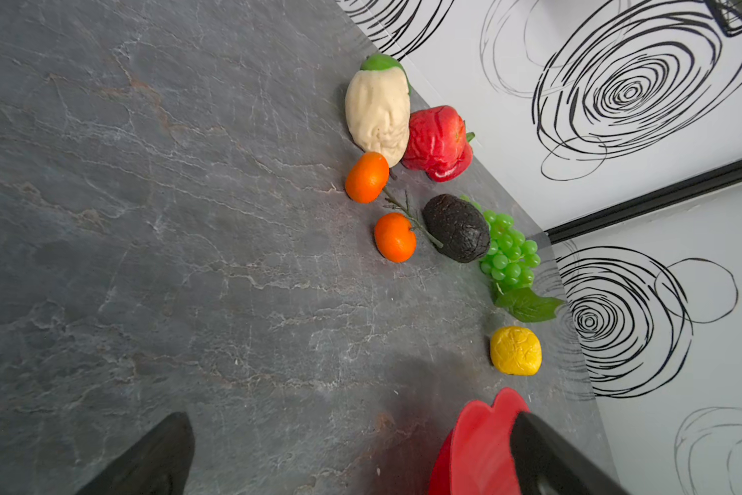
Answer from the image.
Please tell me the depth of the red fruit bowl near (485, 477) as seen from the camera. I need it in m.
~0.288 metres

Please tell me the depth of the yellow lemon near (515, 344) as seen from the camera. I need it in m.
~0.375 metres

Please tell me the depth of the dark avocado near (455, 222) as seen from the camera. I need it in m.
~0.363 metres

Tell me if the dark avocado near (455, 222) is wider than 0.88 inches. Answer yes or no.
yes

